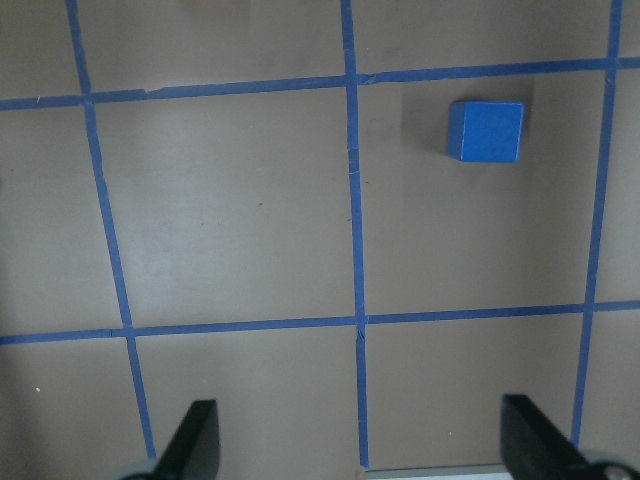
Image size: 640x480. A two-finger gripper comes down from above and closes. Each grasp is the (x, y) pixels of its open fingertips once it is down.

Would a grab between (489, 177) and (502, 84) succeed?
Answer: Yes

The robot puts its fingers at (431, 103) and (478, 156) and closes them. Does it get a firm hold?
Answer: No

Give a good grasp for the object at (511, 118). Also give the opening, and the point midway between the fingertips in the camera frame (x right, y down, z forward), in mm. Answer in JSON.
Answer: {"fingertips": [[476, 166], [486, 95]], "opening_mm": 63, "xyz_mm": [141, -95, 418]}

